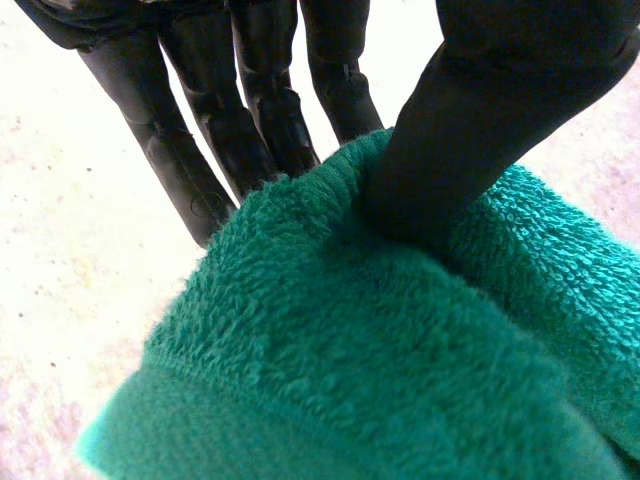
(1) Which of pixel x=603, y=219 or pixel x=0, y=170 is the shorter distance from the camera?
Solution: pixel x=0, y=170
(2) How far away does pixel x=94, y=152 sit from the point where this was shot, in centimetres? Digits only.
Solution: 69.3
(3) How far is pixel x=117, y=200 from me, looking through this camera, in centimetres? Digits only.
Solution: 68.5
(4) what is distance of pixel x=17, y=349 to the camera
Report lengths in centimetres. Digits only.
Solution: 61.3
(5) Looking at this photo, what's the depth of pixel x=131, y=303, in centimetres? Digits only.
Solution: 64.8
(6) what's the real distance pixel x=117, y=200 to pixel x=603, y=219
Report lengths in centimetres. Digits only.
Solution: 97.6
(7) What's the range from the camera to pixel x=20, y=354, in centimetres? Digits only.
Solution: 61.2
